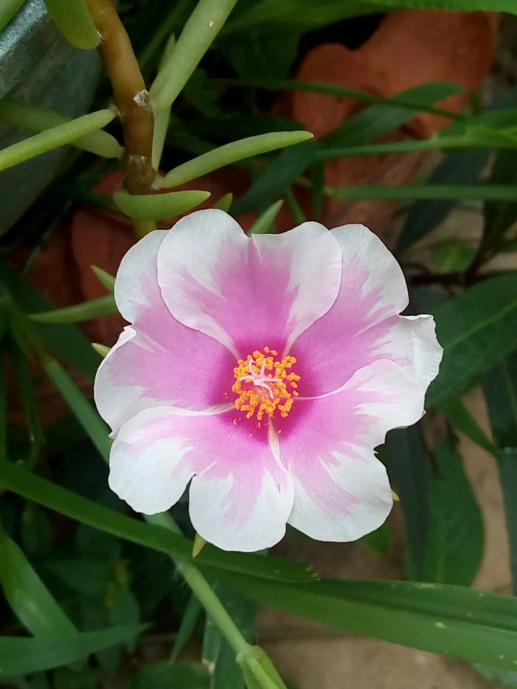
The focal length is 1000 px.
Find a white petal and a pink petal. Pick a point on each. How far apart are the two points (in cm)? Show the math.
White petal: at (247, 280), depth ≈ 15.9 cm
Pink petal: at (157, 350), depth ≈ 15.8 cm
Gap in the image plane ≈ 1.8 cm
Depth gap = 15.9 − 15.8 = 0.1 cm
Total distance = √(gap in the image plane² + depth gap²) = √(1.8² + 0.1²) = 1.8 cm
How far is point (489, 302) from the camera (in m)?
0.225
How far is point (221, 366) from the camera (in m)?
0.166
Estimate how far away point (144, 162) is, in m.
0.163
